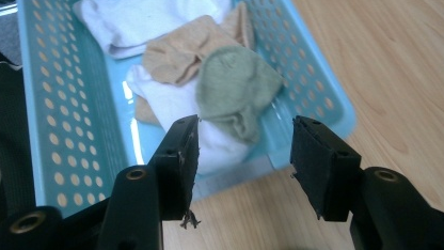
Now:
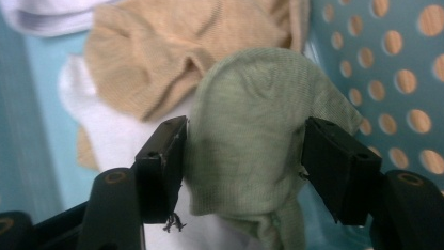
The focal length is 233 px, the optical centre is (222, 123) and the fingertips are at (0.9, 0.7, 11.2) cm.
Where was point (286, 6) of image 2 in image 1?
[241, 34]
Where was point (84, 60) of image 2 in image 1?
[142, 65]
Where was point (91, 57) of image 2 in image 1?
[146, 62]
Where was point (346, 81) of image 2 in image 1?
[274, 64]
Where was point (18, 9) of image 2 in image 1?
[111, 43]
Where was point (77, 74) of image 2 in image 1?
[138, 72]
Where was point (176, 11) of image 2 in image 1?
[188, 38]
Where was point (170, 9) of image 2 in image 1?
[185, 39]
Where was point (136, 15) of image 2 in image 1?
[168, 43]
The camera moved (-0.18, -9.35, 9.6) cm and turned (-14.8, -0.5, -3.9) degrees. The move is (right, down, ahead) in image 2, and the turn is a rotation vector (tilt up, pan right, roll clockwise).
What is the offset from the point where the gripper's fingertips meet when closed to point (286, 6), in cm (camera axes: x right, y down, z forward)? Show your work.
Match in image 1: (241, 34)
Lens distortion: small
With the camera's turn undone = (241, 34) rotated by (14.8, 0.5, 3.9) degrees = (255, -43)
Parallax in y = -43 − 6 = -49 px
Pixels from centre = -43 − 123 = -166 px
Depth = (focal length × move down − pixels from centre × move ahead) / parallax = (233 × (-9.35) − (-166) × 9.6) / (-49) = (-2178.55 − (-1593.6)) / (-49) = -584.95 / (-49) = 11.9 cm
Right of the camera = (x − centre x) × depth / focal length = (286 − 222) × 11.9 / 233 = 3.3 cm
Down from the camera = (y − centre y) × depth / focal length = (6 − 123) × 11.9 / 233 = -6.0 cm
From the fingertips = (right, down, depth) − fingertips = (3.3, -6.0, 11.9) − (0.9, 0.7, 11.2) = (2.4, -6.7, 0.7) cm
Between the fingers? no
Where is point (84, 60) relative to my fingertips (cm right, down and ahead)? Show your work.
Match in image 1: (142, 65)
Lens distortion: small
With the camera's turn undone = (142, 65) rotated by (14.8, 0.5, 3.9) degrees = (142, -11)
Parallax in y = -11 − 60 = -71 px
Pixels from centre = -11 − 123 = -134 px
Depth = (focal length × move down − pixels from centre × move ahead) / parallax = (233 × (-9.35) − (-134) × 9.6) / (-71) = (-2178.55 − (-1286.4)) / (-71) = -892.15 / (-71) = 12.6 cm
Right of the camera = (x − centre x) × depth / focal length = (84 − 222) × 12.6 / 233 = -7.5 cm
Down from the camera = (y − centre y) × depth / focal length = (60 − 123) × 12.6 / 233 = -3.4 cm
From the fingertips = (right, down, depth) − fingertips = (-7.5, -3.4, 12.6) − (0.9, 0.7, 11.2) = (-8.4, -4.1, 1.4) cm
Between the fingers? no
